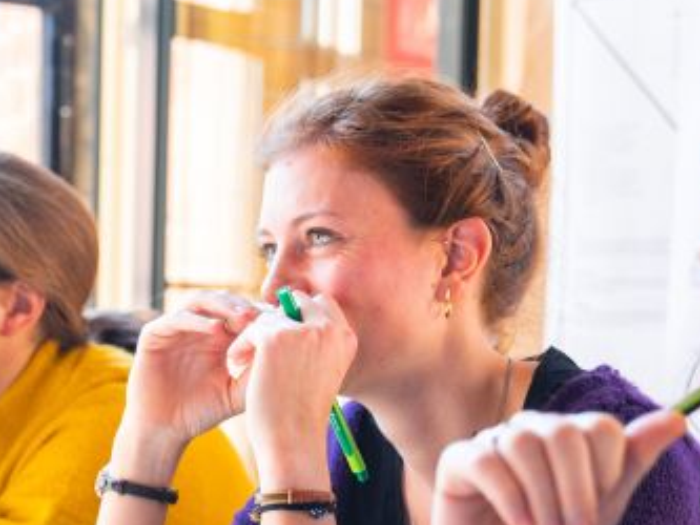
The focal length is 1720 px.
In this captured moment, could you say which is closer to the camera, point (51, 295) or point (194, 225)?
point (51, 295)

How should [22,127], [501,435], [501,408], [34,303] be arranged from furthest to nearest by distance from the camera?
[22,127]
[34,303]
[501,408]
[501,435]

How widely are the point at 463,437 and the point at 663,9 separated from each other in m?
0.84

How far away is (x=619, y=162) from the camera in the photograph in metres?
2.36

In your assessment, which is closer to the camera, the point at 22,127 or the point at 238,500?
the point at 238,500

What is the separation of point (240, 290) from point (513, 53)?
2.42 feet

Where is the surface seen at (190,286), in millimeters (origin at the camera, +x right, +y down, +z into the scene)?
(-310, 47, 3320)

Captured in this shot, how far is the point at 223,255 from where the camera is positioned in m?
3.31

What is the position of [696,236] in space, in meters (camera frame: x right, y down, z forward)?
(0.45, -0.03, 2.23)

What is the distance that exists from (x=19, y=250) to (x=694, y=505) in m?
0.98

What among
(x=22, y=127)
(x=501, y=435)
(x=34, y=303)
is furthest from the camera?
(x=22, y=127)

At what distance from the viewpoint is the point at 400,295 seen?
1.69 m

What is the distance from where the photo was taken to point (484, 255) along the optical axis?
69.4 inches

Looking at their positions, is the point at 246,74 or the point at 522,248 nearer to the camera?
the point at 522,248

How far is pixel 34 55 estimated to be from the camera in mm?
3258

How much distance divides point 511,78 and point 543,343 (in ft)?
1.90

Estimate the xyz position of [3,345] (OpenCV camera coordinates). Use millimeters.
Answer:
(-422, 101, 2078)

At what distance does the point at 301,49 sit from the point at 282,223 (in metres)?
1.64

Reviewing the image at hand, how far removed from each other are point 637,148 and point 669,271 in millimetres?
180

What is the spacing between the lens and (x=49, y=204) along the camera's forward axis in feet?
7.21

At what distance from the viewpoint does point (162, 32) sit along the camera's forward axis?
129 inches

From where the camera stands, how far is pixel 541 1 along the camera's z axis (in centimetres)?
287

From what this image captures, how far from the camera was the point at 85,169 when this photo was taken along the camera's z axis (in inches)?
130
